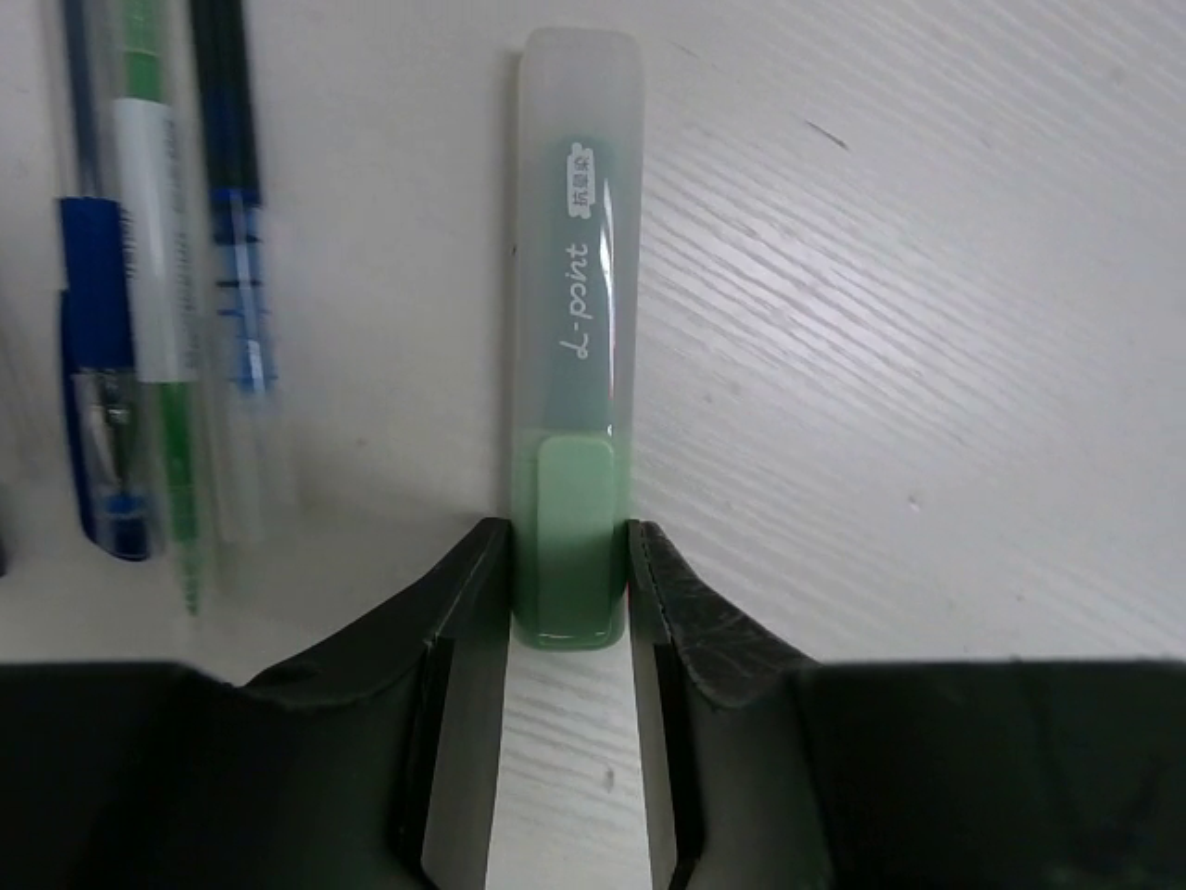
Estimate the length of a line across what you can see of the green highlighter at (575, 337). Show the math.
Actual size ≈ 2.3 cm
Edge pixels: (518, 337), (635, 339)
Size in pixels = √((635 − 518)² + (339 − 337)²) = 117 px
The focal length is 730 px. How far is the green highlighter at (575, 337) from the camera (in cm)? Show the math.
Depth = focal length × actual size ÷ size in pixels = 730 × 2.3 ÷ 117 = 14.4 cm
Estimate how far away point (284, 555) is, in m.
0.147
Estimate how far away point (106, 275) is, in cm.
12.8
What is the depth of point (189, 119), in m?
0.129
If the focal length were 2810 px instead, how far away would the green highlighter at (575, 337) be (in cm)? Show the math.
Depth = focal length × actual size ÷ size in pixels = 2810 × 2.3 ÷ 117 = 55.2 cm
